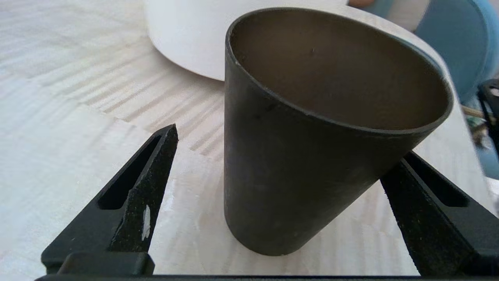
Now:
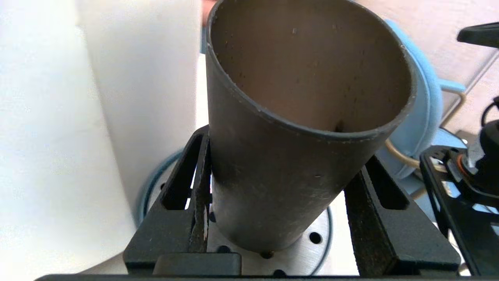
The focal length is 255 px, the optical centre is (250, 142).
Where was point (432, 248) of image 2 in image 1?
on the gripper
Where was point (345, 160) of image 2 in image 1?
on the gripper
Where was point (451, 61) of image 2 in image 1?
out of view
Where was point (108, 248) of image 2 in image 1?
hidden
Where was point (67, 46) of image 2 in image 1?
out of view
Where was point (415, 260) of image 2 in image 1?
on the gripper
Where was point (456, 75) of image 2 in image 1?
out of view
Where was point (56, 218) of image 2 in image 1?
hidden
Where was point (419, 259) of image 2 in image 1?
on the gripper
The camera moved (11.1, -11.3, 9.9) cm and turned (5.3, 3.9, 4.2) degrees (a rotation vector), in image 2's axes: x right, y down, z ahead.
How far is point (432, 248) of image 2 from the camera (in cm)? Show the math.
Match in image 1: it moves with the camera, so can't triangulate
Depth by eye ~ 7.5 cm
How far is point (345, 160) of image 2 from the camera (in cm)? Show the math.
Match in image 1: it moves with the camera, so can't triangulate
Depth by eye ~ 7.6 cm
